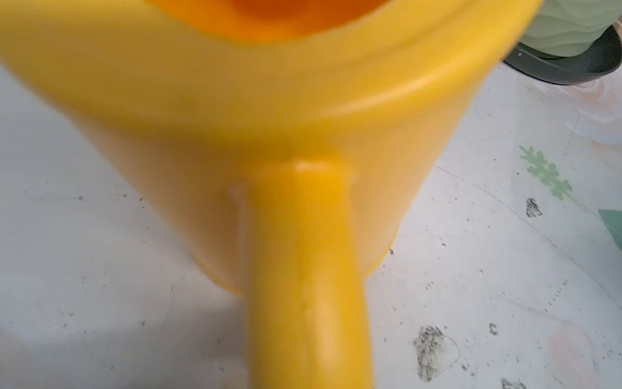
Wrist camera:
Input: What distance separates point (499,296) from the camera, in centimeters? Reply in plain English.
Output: Along the camera's viewing axis, point (499,296) is 17.6 centimeters out.
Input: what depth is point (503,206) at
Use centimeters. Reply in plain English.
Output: In camera coordinates, point (503,206) has a depth of 20.2 centimeters.
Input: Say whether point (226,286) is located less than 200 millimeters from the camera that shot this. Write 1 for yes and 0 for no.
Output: 1
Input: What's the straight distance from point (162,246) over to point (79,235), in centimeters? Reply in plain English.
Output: The actual distance between point (162,246) and point (79,235) is close to 3.0 centimeters.
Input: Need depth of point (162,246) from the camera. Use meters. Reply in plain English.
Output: The camera sees point (162,246) at a depth of 0.150 meters.
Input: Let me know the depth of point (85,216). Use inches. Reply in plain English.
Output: The distance from the camera to point (85,216) is 5.9 inches.
